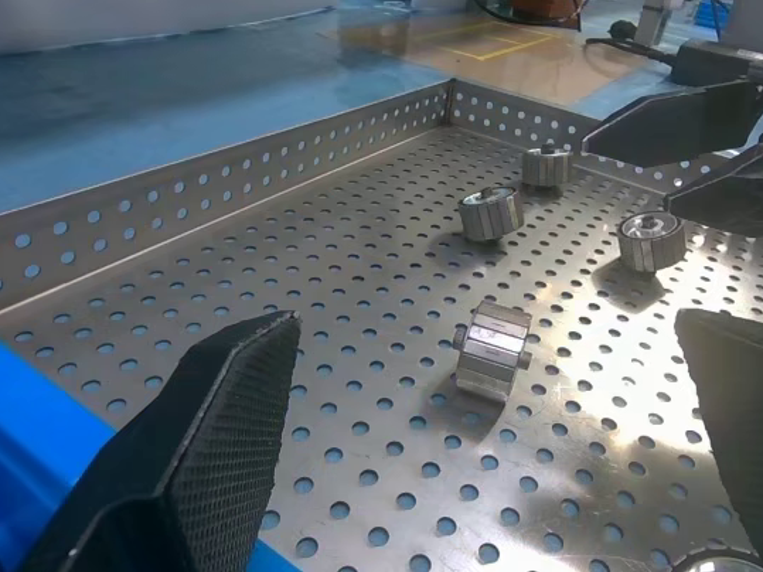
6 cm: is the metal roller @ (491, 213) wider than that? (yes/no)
No

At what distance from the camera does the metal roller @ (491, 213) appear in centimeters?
30.4 cm

